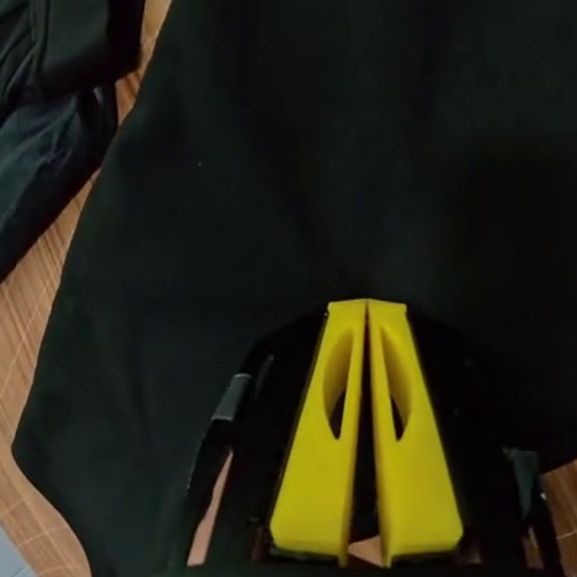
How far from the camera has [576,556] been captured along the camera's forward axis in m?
0.151

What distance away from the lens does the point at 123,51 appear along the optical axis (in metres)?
0.243

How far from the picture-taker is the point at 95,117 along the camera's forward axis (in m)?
0.261

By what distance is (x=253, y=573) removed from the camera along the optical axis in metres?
0.049

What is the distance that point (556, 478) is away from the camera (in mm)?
159

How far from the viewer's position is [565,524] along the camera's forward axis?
15.6 centimetres

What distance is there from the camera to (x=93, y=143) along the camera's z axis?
26.4 centimetres

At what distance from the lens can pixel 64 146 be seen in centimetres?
26.5
